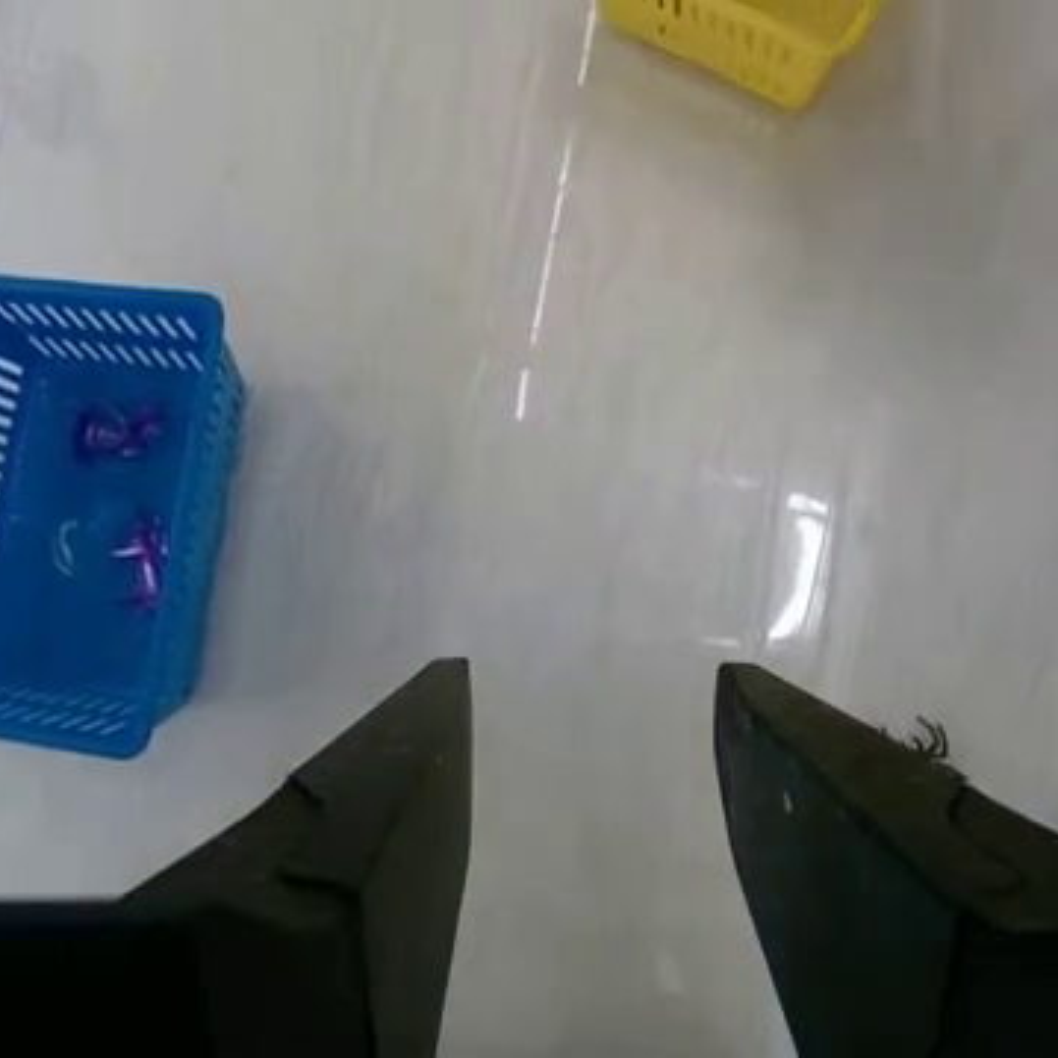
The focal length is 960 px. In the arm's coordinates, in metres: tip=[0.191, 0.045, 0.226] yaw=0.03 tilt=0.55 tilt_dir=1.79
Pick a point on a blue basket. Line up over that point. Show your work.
Blue basket: pixel (1, 643)
Where the gripper would land: (616, 712)
Gap right in the picture ≈ -0.229 m
Gap up in the picture ≈ 0.025 m
Picture right, in the arm's axes = (cos(yaw), sin(yaw)) = (cos(0.03), sin(0.03)) = (1.000, 0.030)
Picture up, in the arm's axes = (-sin(yaw), cos(yaw)) = (-0.030, 1.000)
Move = gap right · picture right + gap up · picture up = -0.229 · (1.000, 0.030) + 0.025 · (-0.030, 1.000) = (-0.230, 0.018) m
New position = tip + move = (0.191, 0.045) + (-0.230, 0.018) = (-0.039, 0.063) m
Length of the move = √((-0.230)² + 0.018²) = 0.231 m
Lined up to begin with (within 0.02 m)? 0.231 ≥ 0.02, so no
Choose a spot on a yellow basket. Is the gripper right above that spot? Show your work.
Yellow basket: pixel (779, 54)
Where the gripper would land: (616, 712)
Gap right in the picture ≈ 0.061 m
Gap up in the picture ≈ 0.218 m
Picture right, in the arm's axes = (cos(yaw), sin(yaw)) = (cos(0.03), sin(0.03)) = (1.000, 0.030)
Picture up, in the arm's axes = (-sin(yaw), cos(yaw)) = (-0.030, 1.000)
Move = gap right · picture right + gap up · picture up = 0.061 · (1.000, 0.030) + 0.218 · (-0.030, 1.000) = (0.054, 0.220) m
New position = tip + move = (0.191, 0.045) + (0.054, 0.220) = (0.245, 0.265) m
Length of the move = √(0.054² + 0.220²) = 0.227 m
Lined up (within 0.02 m)? 0.227 ≥ 0.02, so no
